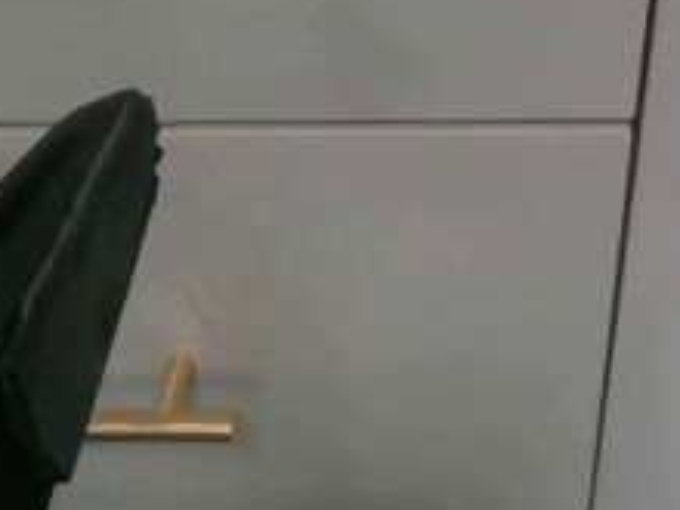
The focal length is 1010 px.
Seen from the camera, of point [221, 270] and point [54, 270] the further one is point [221, 270].
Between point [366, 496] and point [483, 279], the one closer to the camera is point [483, 279].
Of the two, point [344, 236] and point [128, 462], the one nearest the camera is point [344, 236].
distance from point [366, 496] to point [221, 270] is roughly 149 mm
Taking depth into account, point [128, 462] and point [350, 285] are 146 mm apart.
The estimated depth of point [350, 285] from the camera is 333 mm.
